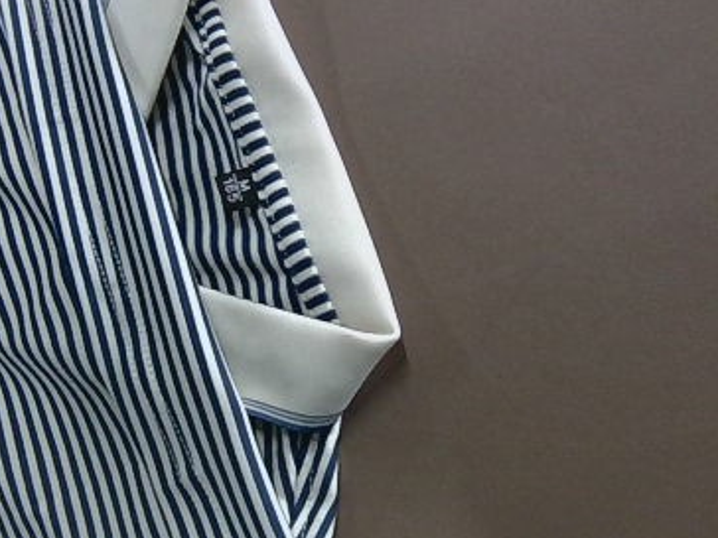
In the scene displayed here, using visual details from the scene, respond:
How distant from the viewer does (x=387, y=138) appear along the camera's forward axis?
32.3 centimetres

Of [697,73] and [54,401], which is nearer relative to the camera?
[697,73]

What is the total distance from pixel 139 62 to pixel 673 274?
20.1 cm

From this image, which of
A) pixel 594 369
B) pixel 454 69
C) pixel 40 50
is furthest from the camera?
pixel 40 50

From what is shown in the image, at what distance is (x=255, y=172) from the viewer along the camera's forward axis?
324 millimetres

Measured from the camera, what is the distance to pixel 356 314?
310 mm

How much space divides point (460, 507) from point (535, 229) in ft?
0.32

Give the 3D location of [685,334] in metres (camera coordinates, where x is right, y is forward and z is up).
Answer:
(0.103, 0.290, -0.021)

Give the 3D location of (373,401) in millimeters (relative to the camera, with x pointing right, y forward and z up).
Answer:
(5, 314, -46)

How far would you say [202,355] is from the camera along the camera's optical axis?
1.016ft

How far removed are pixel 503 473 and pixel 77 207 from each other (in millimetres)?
178

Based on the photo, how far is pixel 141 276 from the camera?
32.2 cm

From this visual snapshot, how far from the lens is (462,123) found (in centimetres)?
31.7

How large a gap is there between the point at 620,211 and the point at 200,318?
14.5 cm

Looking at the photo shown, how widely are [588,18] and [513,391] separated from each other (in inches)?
4.96

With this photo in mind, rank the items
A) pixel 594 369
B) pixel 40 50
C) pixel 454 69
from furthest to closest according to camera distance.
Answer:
pixel 40 50
pixel 454 69
pixel 594 369

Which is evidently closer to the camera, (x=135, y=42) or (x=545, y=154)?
(x=545, y=154)

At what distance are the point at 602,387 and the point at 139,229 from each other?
6.61 inches

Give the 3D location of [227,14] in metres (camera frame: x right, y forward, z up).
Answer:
(-0.047, 0.332, 0.091)

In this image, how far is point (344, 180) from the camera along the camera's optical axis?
0.32m

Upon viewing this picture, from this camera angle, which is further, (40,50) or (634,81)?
(40,50)

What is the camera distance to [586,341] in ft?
0.98

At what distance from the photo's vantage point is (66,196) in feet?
1.09
